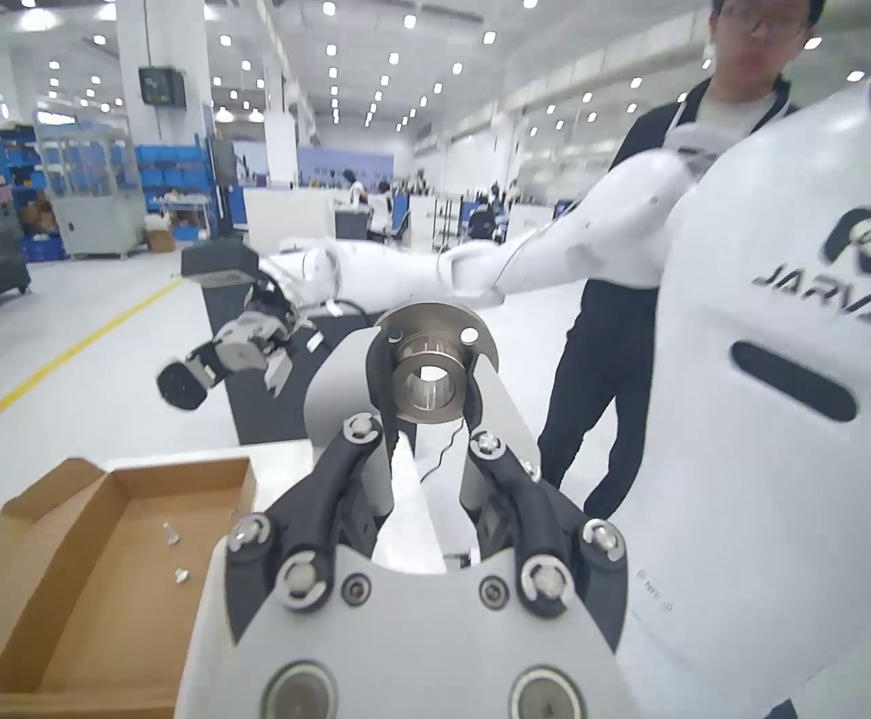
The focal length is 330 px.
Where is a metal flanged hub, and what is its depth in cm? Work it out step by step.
Position in the image: (437, 340)
Edges: (429, 302), (456, 419)
Size in pixels = sqrt((456 - 429)**2 + (419 - 302)**2) = 120 px
Actual size ~ 4.9 cm
Distance = focal length * actual size / size in pixels = 330 * 4.9 / 120 = 13.5 cm
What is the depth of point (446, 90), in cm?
640.4
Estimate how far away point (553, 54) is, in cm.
550.9
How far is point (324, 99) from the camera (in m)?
6.34
